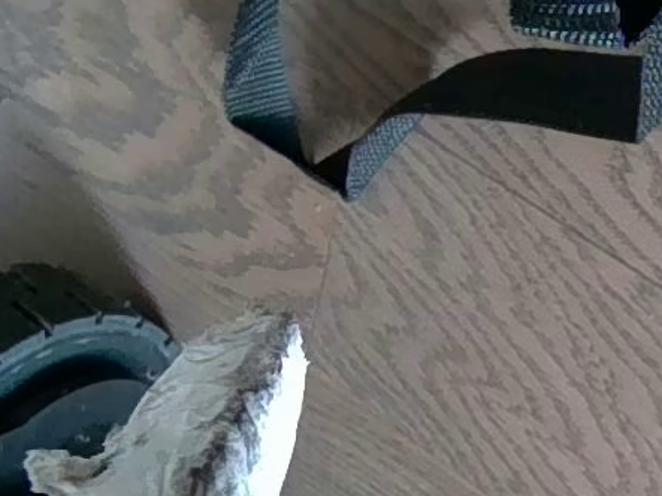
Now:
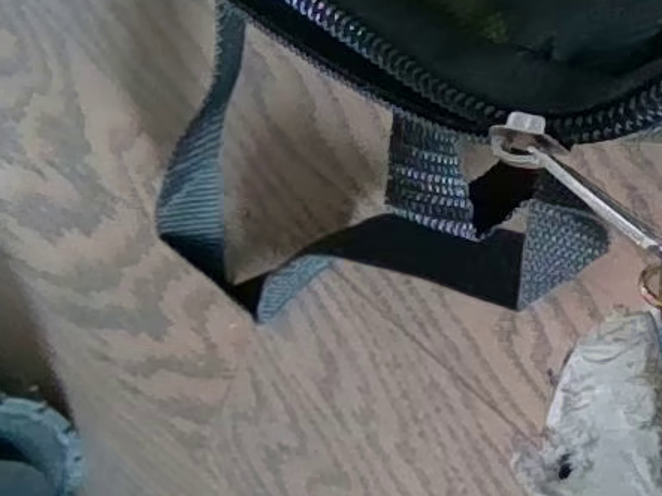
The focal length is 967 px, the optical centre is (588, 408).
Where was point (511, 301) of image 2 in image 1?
[630, 132]
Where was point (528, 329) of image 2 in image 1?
[642, 164]
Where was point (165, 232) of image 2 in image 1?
[235, 116]
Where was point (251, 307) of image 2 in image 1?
[338, 184]
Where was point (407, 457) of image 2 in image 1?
[524, 322]
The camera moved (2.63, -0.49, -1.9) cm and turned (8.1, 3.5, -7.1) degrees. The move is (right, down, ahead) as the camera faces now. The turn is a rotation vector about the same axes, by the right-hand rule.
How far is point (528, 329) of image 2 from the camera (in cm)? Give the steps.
Match in image 1: (642, 164)
Lens distortion: small
With the camera's turn undone = (642, 164) rotated by (-8.1, -3.5, 7.1) degrees = (603, 310)
Disparity in x = 603 - 528 = 75 px
Pixels from centre = 603 - 588 = 15 px
Depth = (focal length * move right - pixels from centre * move ahead) / disparity = (967 * 2.63 - 15 * (-1.9)) / 75 = (2543.21 - (-28.5)) / 75 = 2571.71 / 75 = 34.3 cm
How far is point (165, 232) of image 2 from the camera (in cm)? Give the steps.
Match in image 1: (235, 116)
Lens distortion: small
With the camera's turn undone = (235, 116) rotated by (-8.1, -3.5, 7.1) degrees = (211, 211)
Disparity in x = 211 - 165 = 46 px
Pixels from centre = 211 - 588 = -377 px
Depth = (focal length * move right - pixels from centre * move ahead) / disparity = (967 * 2.63 - (-377) * (-1.9)) / 46 = (2543.21 - 716.3) / 46 = 1826.91 / 46 = 39.7 cm
